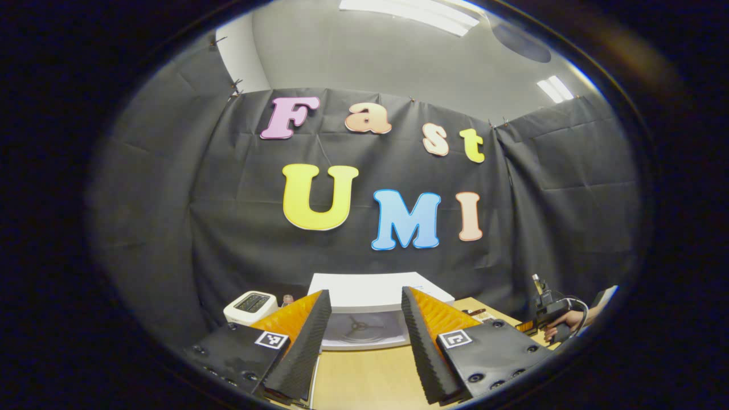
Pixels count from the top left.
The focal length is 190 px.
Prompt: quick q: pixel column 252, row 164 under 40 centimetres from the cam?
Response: nope

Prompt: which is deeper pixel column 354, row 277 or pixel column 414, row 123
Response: pixel column 414, row 123

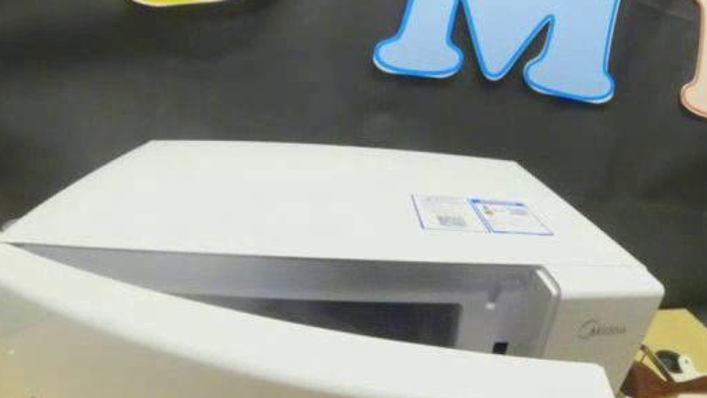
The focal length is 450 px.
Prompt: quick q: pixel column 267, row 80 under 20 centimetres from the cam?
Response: nope

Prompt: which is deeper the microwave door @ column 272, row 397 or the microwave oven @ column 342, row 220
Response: microwave oven

